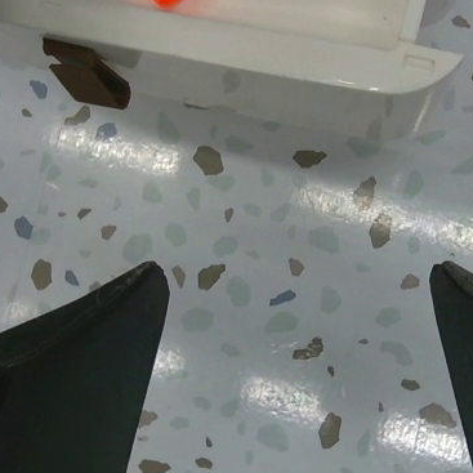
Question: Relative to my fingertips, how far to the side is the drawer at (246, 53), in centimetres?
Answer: Left by 1.6 cm.

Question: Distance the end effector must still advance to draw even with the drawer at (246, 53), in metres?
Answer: Approx. 0.058 m.

